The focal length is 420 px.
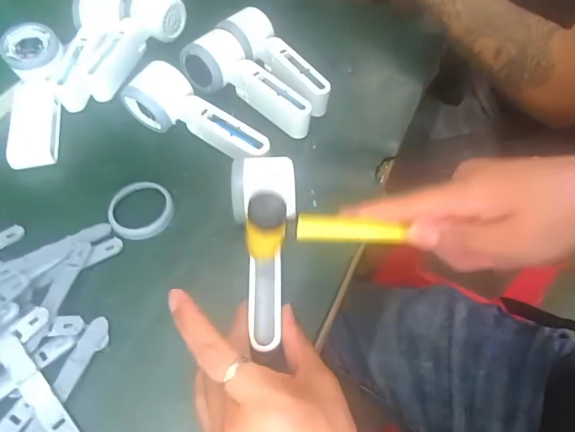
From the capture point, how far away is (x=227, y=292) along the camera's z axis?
37.4 cm

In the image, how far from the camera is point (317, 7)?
1.898ft

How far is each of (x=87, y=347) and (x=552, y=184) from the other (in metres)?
0.344

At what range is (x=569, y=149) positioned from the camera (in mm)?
568

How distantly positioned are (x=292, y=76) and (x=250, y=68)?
4.6 centimetres

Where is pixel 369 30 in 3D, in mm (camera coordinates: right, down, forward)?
(114, -259, 567)

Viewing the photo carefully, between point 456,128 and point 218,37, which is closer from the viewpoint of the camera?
point 218,37

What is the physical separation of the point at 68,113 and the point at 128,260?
0.204m

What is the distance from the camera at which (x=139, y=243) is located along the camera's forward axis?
38.5 cm

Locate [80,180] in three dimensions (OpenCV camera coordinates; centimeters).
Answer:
(-20.9, -3.7, 43.3)

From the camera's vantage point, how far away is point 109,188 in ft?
1.419

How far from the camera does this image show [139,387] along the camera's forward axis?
0.329 meters

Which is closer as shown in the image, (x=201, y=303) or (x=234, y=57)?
(x=201, y=303)

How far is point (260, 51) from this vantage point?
0.479 meters

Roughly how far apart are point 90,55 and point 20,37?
69mm

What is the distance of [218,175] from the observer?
16.74 inches

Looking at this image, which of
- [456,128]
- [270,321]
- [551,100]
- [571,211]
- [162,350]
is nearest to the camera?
[571,211]

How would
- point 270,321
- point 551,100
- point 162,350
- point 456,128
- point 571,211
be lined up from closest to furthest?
point 571,211 → point 270,321 → point 162,350 → point 551,100 → point 456,128

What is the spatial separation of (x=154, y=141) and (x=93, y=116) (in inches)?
3.31

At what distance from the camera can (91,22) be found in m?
0.497

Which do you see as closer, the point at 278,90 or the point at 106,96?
the point at 278,90

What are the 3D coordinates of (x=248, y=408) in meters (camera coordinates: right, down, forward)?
(-0.021, 0.106, 0.249)

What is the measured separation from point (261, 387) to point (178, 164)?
250 millimetres
